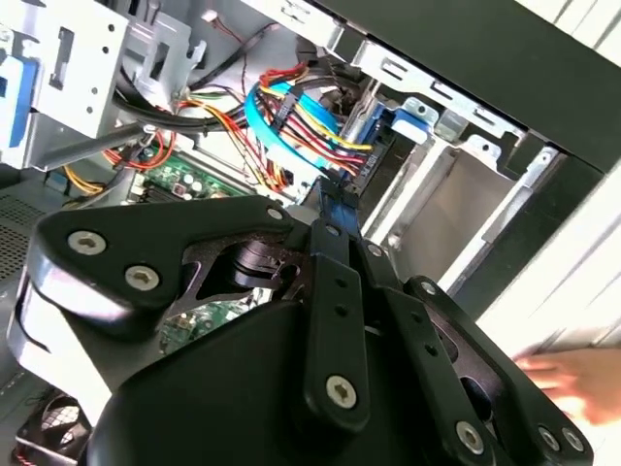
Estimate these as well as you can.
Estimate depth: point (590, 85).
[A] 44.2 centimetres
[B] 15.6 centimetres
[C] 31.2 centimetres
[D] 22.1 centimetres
B
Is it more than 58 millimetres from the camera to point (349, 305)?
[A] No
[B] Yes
B
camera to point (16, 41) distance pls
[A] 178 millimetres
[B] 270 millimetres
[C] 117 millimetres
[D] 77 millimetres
A
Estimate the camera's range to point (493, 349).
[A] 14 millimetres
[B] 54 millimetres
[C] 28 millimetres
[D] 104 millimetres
D
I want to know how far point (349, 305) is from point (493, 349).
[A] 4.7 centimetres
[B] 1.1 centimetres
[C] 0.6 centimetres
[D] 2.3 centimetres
A
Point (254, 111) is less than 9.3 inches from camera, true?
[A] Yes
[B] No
A
